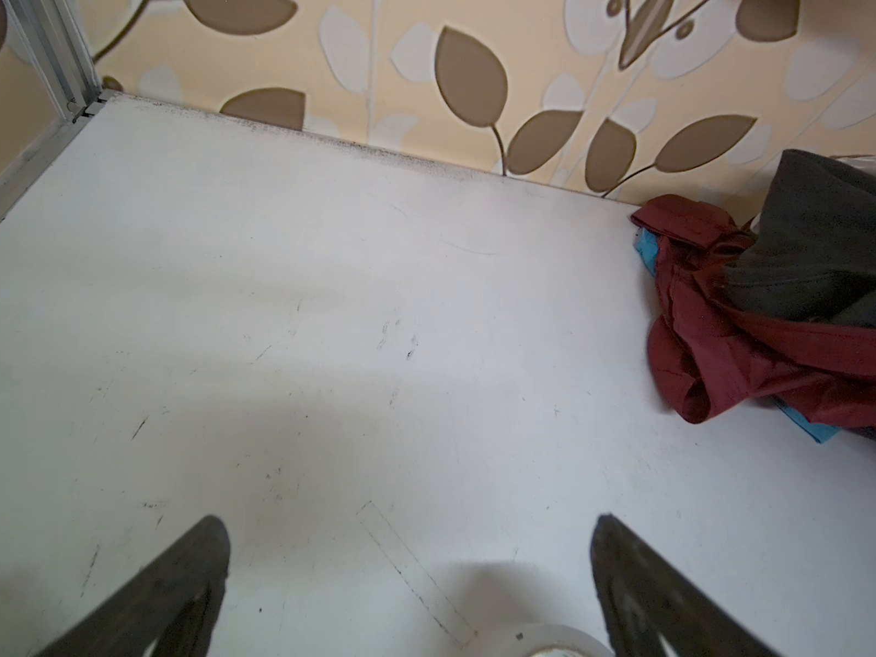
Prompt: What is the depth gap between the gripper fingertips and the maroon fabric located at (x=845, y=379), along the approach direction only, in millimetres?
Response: Approximately 186 millimetres.

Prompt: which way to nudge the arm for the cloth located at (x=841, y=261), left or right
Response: Right, that's it.

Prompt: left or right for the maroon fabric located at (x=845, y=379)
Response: Looks like right.

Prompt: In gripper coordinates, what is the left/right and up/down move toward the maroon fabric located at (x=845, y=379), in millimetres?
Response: It's 363 millimetres to the right and 84 millimetres down in the gripper's frame.

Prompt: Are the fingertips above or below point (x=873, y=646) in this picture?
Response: The fingertips appear above point (x=873, y=646) in the picture.

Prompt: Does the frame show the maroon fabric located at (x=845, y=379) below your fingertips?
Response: No.

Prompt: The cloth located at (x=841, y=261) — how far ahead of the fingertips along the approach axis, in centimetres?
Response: Approximately 23.6 centimetres.

